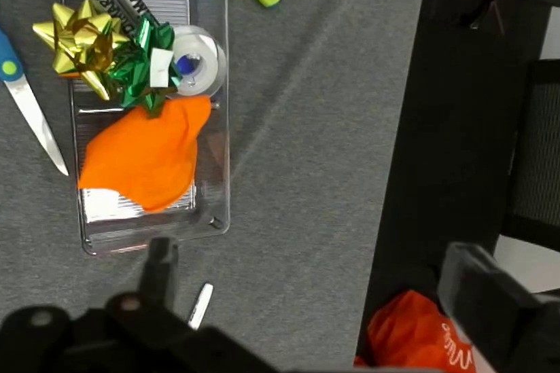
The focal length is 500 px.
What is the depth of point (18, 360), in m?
0.09
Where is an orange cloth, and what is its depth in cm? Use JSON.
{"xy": [141, 153], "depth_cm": 37.6}
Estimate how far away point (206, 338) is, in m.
0.10
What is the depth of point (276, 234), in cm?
53.0
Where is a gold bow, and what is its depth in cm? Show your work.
Position in the image: (83, 37)
Edges: (64, 77), (102, 12)
Size in the image = sqrt((102 - 64)^2 + (77 - 12)^2) = 75 px
True size ≈ 5.2 cm
Depth = focal length * true size / size in the image = 500 * 5.2 / 75 = 34.7 cm
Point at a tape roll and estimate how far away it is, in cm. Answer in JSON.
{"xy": [198, 54], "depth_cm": 38.6}
